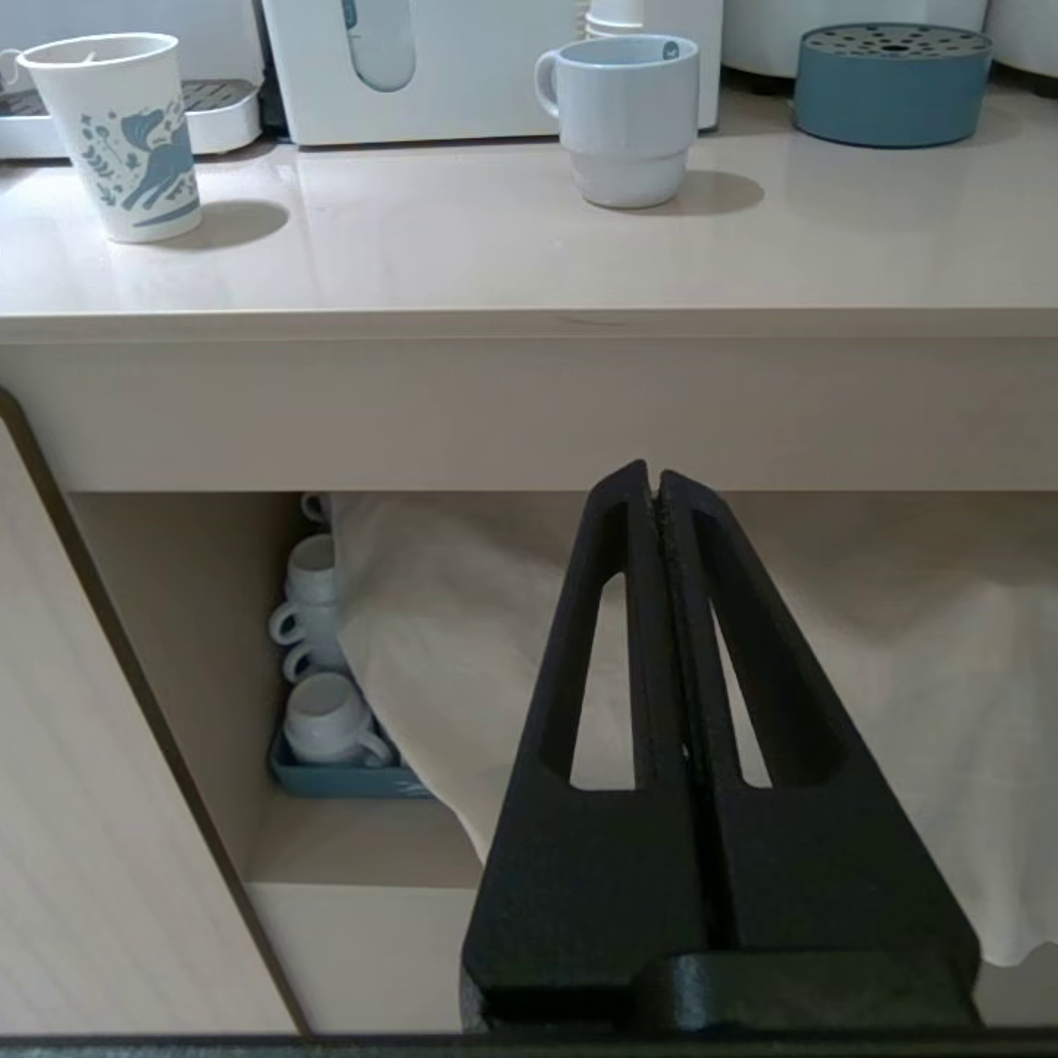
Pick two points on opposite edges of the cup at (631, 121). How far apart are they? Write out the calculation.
Physical span ≈ 7.3 cm
Endpoints: (559, 121), (697, 121)
Span in pixels = 697 - 559 = 138 px
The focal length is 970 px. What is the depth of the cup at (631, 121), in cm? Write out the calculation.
Distance = focal length · physical span / span in pixels = 970 · 7.3 / 138 = 51.3 cm
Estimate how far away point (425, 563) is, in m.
0.770
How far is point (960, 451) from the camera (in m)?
0.486
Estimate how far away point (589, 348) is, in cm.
45.2
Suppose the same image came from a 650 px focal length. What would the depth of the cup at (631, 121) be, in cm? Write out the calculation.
Distance = focal length · physical span / span in pixels = 650 · 7.3 / 138 = 34.4 cm
